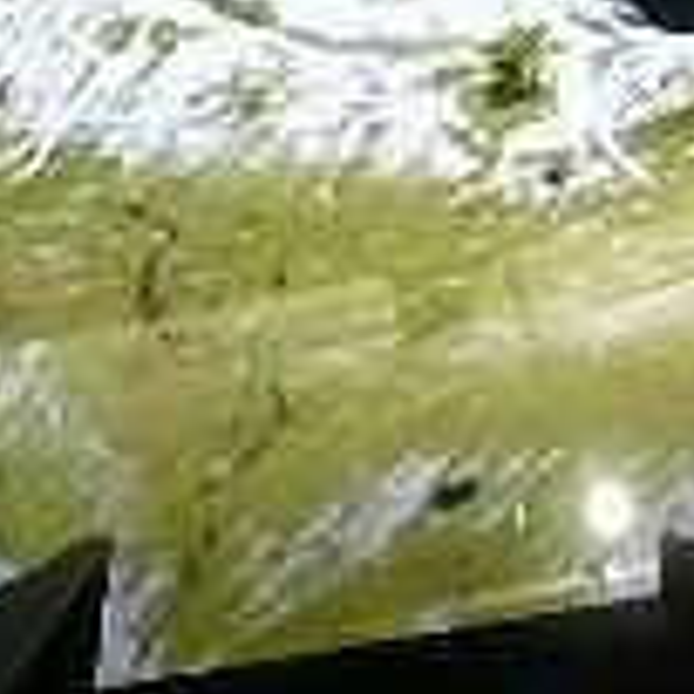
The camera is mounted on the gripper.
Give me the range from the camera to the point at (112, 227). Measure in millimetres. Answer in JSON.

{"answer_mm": 207}

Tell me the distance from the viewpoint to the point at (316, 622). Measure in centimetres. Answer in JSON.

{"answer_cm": 22.5}

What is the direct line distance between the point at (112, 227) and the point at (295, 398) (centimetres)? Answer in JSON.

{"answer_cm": 3.2}

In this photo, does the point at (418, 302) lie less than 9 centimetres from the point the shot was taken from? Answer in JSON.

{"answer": false}

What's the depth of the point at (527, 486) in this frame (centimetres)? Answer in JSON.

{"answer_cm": 21.7}

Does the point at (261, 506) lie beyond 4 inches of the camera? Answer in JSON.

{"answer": true}

